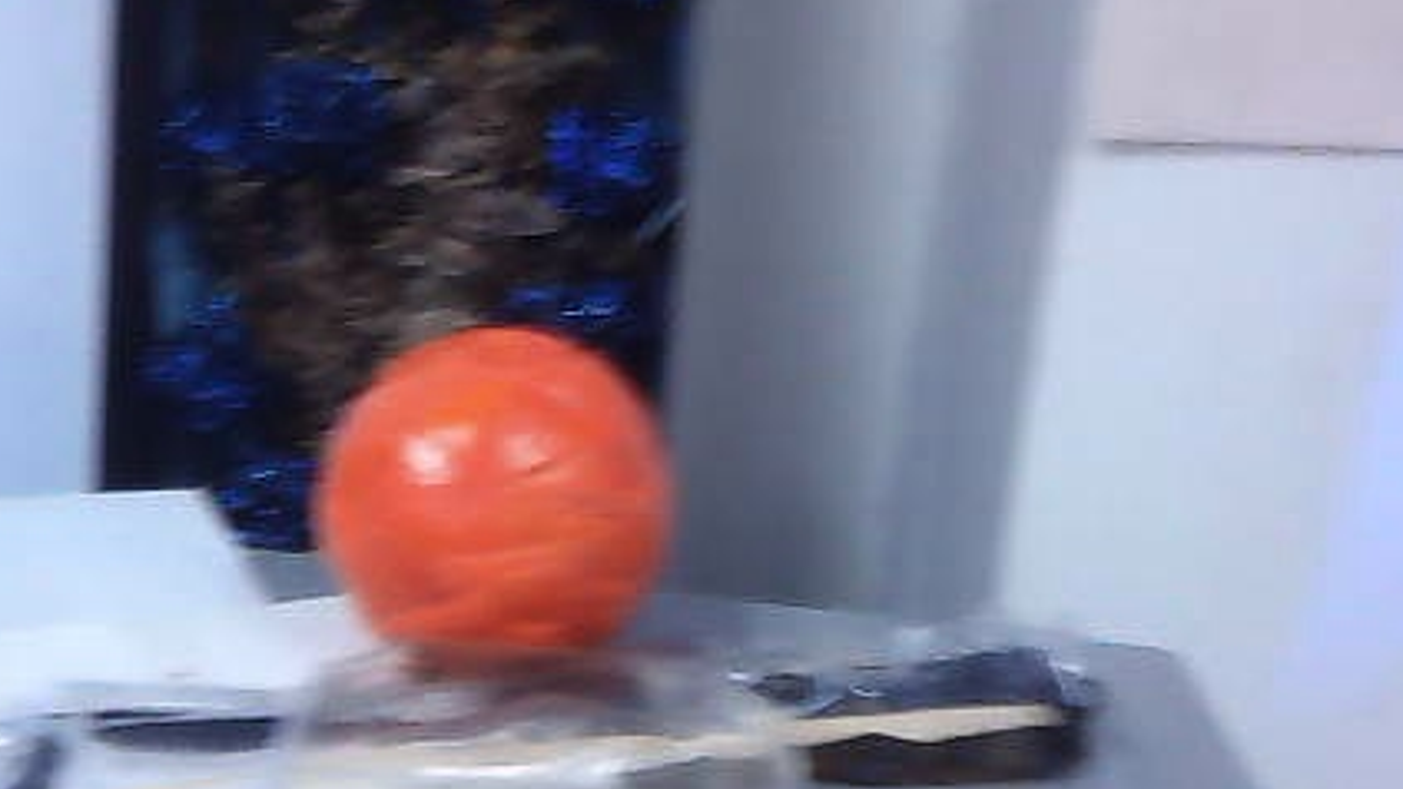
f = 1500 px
### Judging by the image, how wide do you think the orange ball is in millimeters? A rough figure will do.
Around 76 millimetres.

